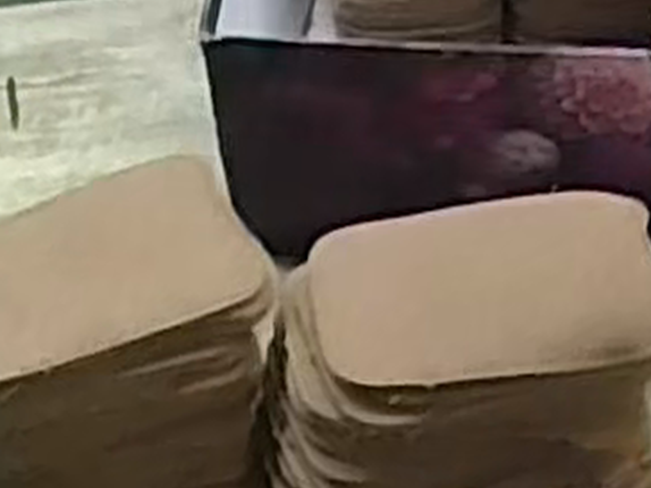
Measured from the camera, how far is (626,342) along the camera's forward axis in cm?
48.5

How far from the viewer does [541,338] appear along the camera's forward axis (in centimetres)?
48.8

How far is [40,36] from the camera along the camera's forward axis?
2.755 feet

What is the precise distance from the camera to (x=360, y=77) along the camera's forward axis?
1.930ft

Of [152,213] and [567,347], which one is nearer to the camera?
[567,347]

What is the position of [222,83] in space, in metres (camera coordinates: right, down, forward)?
(-0.043, -0.067, 0.598)

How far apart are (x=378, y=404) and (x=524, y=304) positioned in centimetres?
6.3

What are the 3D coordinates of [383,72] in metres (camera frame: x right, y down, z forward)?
(0.024, -0.070, 0.585)

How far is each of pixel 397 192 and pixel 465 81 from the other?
0.065 metres

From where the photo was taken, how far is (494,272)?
0.504m

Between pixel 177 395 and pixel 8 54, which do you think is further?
pixel 8 54

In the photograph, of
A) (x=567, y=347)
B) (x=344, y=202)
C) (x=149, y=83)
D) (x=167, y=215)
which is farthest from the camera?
(x=149, y=83)

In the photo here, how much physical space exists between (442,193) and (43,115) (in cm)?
25.8

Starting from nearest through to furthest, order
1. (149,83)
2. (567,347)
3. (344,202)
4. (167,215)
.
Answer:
(567,347), (167,215), (344,202), (149,83)

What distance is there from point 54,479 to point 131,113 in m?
0.286

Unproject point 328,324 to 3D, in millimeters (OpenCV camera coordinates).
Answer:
(1, 28, 502)

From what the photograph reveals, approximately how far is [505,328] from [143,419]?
134 mm

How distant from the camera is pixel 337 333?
1.635ft

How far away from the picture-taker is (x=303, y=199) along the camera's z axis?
0.626m

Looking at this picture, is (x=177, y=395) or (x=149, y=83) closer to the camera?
(x=177, y=395)

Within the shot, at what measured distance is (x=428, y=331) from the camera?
19.39 inches

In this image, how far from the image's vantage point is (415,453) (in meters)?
0.494

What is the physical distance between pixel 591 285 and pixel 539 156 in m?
0.111
